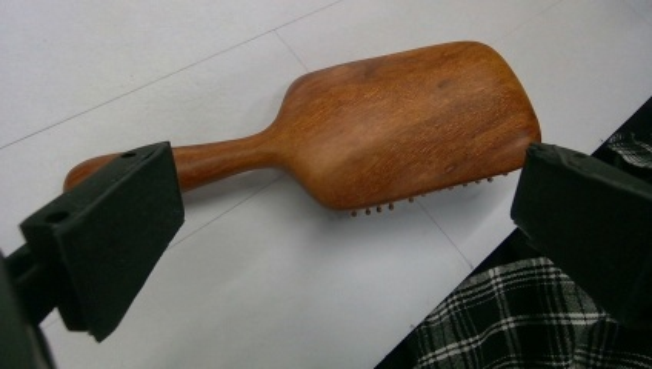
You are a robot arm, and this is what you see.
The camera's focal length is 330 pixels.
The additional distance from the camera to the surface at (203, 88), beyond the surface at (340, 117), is 3.8 cm.
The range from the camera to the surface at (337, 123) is 16.4 cm.
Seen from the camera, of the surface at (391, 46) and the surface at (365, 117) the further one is the surface at (391, 46).
